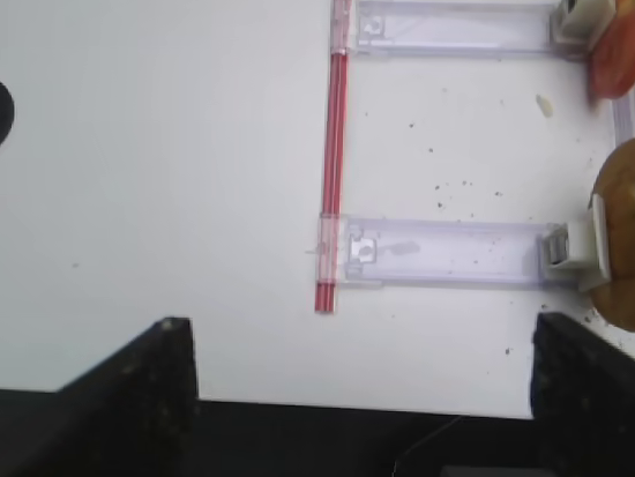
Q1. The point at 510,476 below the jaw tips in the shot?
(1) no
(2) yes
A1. (2) yes

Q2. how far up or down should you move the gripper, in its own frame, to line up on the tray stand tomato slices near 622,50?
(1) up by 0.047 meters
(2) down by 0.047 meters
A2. (1) up by 0.047 meters

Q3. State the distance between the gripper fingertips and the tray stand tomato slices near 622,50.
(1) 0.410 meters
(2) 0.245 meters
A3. (2) 0.245 meters

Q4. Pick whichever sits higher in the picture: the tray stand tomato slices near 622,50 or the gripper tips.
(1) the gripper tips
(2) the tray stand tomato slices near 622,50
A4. (2) the tray stand tomato slices near 622,50

